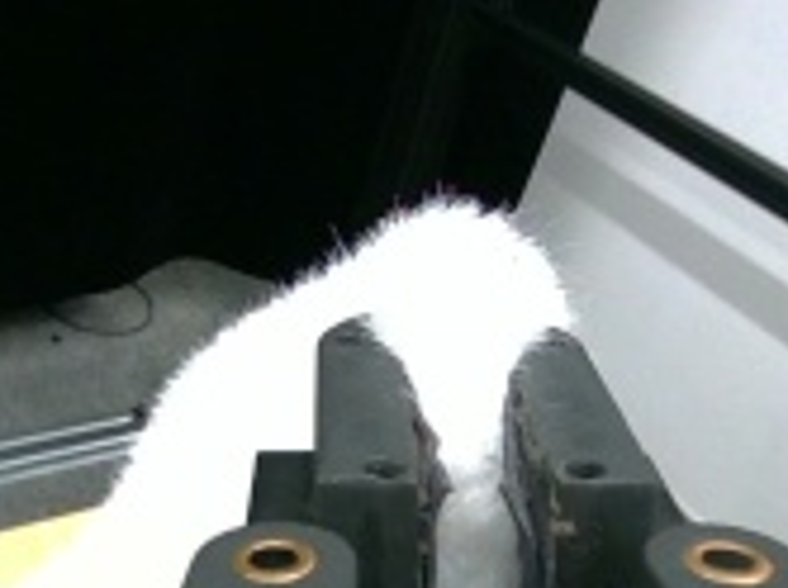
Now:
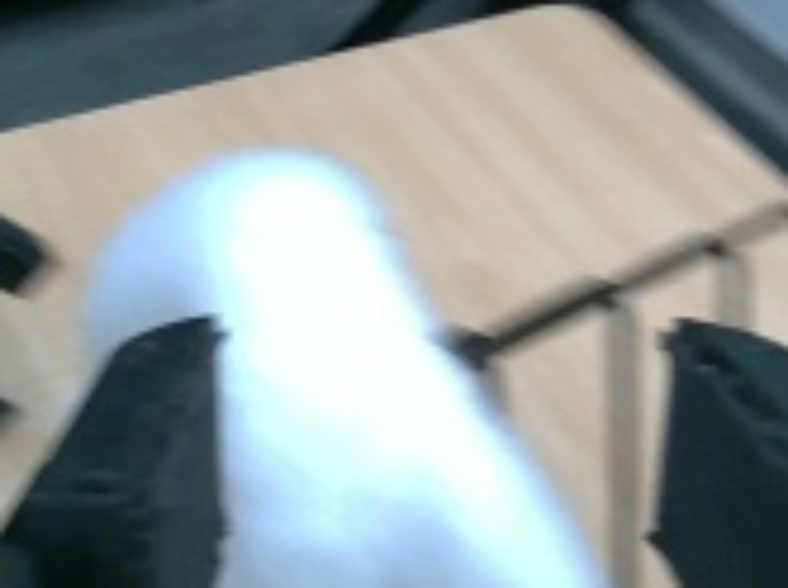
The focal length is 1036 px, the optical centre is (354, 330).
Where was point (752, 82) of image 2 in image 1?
hidden
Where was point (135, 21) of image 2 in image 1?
out of view
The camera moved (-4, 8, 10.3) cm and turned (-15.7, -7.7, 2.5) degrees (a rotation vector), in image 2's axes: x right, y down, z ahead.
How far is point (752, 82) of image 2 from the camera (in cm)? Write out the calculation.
Same point in image 1: hidden, so can't triangulate
Depth by eye: about 161.8 cm
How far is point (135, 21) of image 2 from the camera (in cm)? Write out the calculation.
Same point in image 1: out of view, so can't triangulate
Depth by eye: about 157.5 cm
